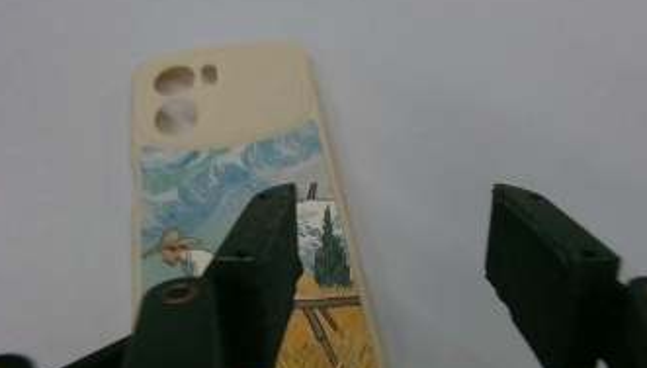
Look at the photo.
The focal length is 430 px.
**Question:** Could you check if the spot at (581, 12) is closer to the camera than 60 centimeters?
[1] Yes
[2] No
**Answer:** 1

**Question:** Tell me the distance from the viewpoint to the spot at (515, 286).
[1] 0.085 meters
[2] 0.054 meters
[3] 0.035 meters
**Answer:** 1

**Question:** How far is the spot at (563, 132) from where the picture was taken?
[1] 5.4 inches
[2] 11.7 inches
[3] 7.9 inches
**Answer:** 3

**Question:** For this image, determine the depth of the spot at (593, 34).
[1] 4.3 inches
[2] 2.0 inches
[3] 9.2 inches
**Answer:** 3

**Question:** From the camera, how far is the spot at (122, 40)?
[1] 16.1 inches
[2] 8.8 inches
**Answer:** 2

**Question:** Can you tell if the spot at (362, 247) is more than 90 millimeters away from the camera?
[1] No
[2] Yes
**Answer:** 2

